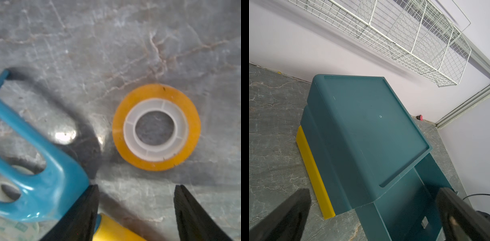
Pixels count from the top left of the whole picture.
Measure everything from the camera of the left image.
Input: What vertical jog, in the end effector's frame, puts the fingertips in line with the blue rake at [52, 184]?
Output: up 0.017 m
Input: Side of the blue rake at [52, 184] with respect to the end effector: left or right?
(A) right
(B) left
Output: B
